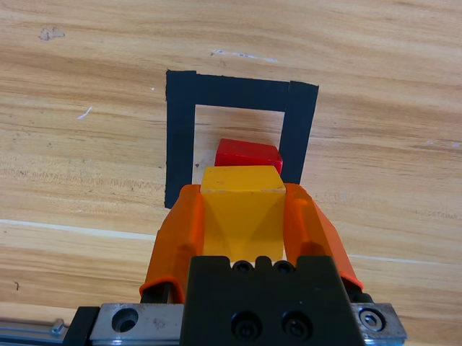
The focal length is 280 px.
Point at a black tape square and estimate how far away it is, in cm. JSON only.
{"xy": [180, 130], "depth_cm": 20.3}
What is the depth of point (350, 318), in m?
0.07
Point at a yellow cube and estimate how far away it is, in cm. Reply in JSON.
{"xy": [242, 210], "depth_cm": 13.7}
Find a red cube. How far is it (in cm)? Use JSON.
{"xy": [247, 153], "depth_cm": 17.4}
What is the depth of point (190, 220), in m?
0.12
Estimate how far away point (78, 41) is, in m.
0.18
